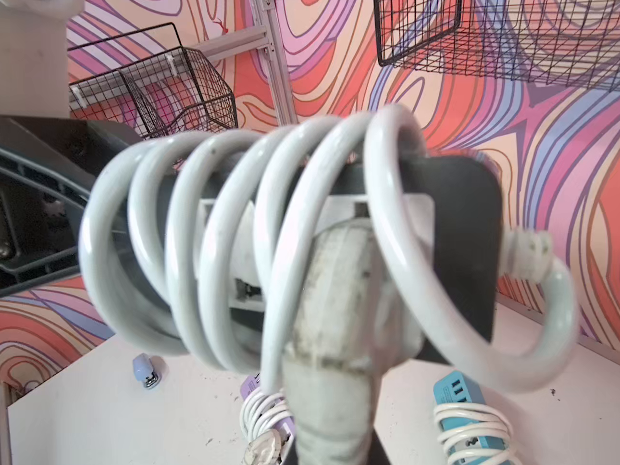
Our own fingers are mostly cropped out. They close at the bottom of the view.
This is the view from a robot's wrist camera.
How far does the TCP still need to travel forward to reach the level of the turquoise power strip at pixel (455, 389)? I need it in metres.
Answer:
0.236 metres or so.
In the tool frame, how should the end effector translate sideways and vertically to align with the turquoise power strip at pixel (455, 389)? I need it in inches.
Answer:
Move 6.0 inches to the right and 9.1 inches down.
